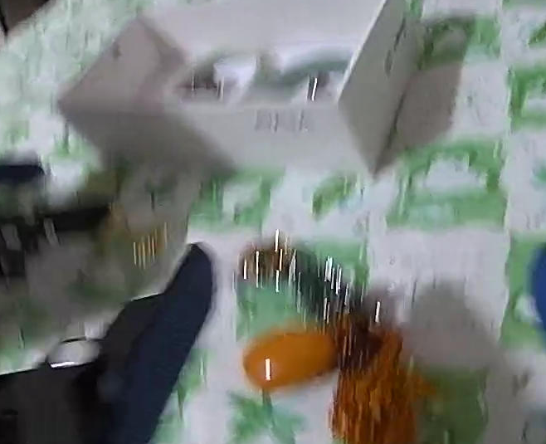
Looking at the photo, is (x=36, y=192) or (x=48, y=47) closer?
(x=36, y=192)

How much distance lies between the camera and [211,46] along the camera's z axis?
1.012ft

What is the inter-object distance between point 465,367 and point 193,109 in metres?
0.148

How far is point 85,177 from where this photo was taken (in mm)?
290

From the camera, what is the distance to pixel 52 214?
0.221m

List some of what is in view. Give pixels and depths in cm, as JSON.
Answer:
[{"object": "orange pendant", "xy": [285, 358], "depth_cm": 15.4}, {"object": "box", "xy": [285, 119], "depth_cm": 19.4}]

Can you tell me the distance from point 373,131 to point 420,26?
9.8 centimetres

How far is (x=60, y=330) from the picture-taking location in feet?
0.706

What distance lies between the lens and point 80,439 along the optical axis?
0.070 metres

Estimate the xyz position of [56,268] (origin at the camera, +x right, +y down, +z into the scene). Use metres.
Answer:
(-0.111, 0.027, 0.245)

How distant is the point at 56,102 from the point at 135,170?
6.3 centimetres

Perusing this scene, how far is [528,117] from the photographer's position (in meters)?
0.186

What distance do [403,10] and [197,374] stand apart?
0.605ft

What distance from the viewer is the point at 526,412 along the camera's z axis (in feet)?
0.400

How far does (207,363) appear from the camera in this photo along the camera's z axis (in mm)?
177

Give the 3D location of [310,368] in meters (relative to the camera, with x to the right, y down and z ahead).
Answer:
(0.010, 0.045, 0.152)

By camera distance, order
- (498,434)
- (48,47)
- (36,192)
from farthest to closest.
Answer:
(48,47)
(36,192)
(498,434)

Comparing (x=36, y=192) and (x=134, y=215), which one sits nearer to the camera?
(x=134, y=215)
